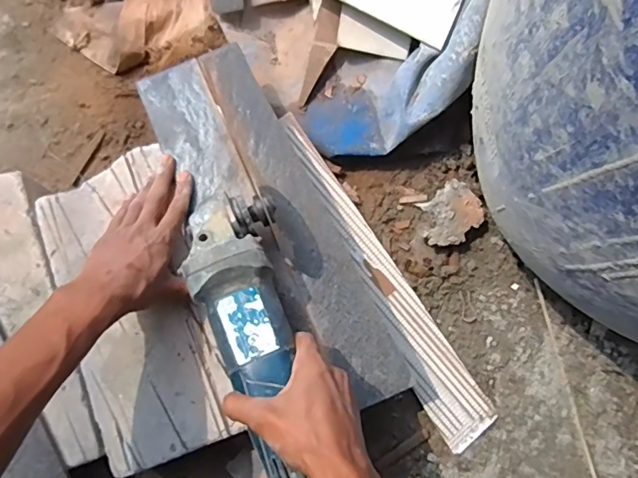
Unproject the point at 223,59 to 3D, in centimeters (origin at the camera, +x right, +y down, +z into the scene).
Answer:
(-10.2, -19.2, 54.4)

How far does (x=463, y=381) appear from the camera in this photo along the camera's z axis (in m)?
0.536

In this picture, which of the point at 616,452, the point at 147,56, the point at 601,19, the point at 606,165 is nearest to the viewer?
the point at 601,19

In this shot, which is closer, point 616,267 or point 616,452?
point 616,267

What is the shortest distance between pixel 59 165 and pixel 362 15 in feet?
1.319

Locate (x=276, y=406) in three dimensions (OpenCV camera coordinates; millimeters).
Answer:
(-32, 125, 379)

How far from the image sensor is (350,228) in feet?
1.841

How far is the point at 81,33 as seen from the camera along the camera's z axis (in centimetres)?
65.7

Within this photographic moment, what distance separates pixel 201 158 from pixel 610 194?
0.374 metres

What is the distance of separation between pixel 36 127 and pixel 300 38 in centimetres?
34.1

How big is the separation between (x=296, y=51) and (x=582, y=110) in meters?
0.395

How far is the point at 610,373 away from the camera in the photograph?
0.513m

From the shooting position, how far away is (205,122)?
530 millimetres

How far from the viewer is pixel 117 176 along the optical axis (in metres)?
0.531

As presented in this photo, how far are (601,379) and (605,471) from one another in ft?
0.286

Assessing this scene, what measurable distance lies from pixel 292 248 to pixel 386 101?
0.192m

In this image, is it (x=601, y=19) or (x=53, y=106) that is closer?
(x=601, y=19)

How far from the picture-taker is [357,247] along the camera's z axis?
55.9 centimetres

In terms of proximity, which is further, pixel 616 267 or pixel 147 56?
pixel 147 56

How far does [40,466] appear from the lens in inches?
18.46

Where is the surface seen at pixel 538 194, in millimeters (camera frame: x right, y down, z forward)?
(154, -31, 357)

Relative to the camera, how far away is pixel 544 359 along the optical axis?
20.83 inches

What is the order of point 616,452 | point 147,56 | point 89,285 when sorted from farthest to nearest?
1. point 147,56
2. point 616,452
3. point 89,285
